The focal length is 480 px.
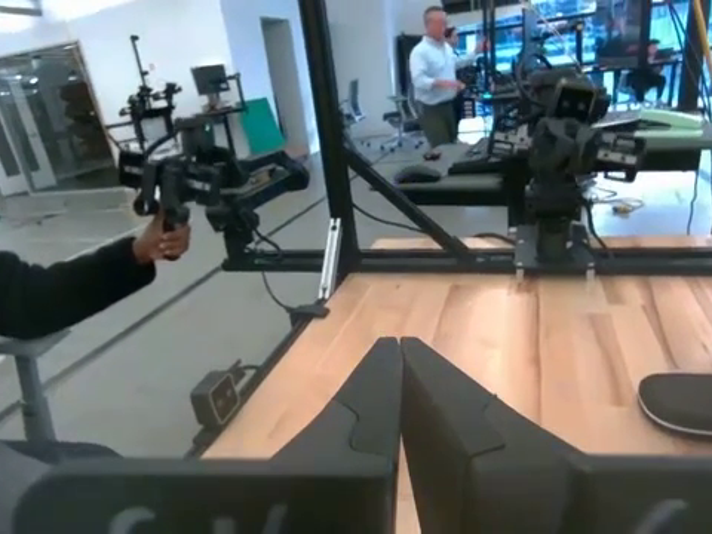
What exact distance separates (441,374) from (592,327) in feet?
2.068

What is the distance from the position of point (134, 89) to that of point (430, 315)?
5.473m

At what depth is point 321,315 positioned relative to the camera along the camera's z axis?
764mm

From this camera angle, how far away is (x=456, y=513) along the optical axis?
0.066m

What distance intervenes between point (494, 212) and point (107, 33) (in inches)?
209.18

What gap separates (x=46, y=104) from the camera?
5.085m

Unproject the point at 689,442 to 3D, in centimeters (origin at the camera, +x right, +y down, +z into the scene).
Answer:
(30.6, 16.1, 43.3)

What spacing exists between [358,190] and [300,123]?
207.85 inches

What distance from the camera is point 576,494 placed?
3.8 cm

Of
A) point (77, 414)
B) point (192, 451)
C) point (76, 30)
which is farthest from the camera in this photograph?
point (76, 30)

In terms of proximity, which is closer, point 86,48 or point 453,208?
point 453,208

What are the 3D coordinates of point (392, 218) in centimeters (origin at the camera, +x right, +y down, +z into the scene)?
(7.6, -10.1, 100.3)

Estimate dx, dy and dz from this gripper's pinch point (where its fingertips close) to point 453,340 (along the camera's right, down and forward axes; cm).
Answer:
(12.1, 8.0, 54.0)

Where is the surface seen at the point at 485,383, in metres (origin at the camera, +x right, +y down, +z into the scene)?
(0.151, 0.135, 0.554)

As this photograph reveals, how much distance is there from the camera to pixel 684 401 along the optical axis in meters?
0.461

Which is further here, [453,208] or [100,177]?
[100,177]

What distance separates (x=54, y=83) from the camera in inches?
198.74

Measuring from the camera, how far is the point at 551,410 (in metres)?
0.498

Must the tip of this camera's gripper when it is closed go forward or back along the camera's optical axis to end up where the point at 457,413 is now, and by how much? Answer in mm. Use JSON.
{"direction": "back", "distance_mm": 40}

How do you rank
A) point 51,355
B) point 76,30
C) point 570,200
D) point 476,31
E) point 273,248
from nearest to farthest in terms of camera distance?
point 570,200
point 273,248
point 51,355
point 476,31
point 76,30

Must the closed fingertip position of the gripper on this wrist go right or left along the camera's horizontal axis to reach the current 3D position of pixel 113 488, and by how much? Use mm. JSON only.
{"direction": "left", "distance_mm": 29}

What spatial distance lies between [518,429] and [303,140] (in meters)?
6.007

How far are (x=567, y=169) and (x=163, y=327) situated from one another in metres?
2.518

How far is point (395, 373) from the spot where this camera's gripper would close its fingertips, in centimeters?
2.5

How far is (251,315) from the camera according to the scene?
267.7 centimetres

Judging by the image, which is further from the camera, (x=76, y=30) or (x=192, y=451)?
(x=76, y=30)

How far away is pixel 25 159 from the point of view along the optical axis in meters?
5.181
